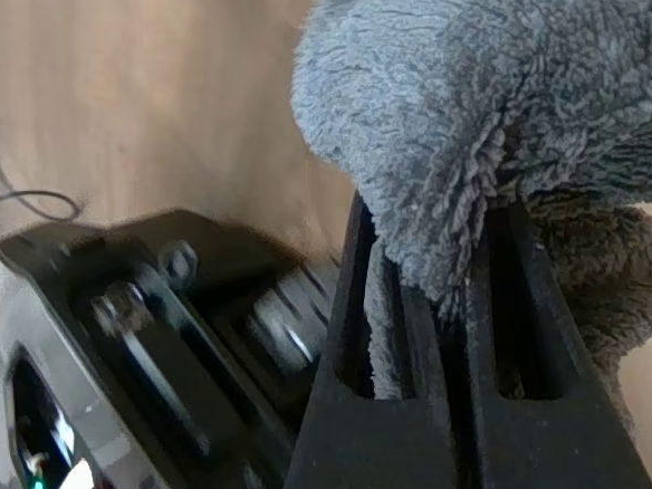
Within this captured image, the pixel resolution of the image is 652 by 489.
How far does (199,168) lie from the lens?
0.746 meters

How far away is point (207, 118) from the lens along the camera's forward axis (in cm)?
70.1

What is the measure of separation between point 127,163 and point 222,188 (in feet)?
0.686

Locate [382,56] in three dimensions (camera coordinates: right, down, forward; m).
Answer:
(0.008, -0.028, 0.105)

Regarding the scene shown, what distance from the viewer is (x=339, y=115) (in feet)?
0.357

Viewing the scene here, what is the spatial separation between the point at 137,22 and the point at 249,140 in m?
0.196

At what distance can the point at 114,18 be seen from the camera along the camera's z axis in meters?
0.776

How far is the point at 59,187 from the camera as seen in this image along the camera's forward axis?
1100 mm

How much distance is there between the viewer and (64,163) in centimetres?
104.8

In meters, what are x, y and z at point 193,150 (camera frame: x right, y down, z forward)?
(-0.133, -0.096, 0.742)

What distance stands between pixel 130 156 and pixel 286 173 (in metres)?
0.305

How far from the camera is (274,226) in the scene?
67.3cm

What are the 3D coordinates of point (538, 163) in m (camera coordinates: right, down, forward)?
(0.032, -0.012, 0.106)

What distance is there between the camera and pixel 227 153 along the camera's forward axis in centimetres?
69.6

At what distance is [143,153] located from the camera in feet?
2.736
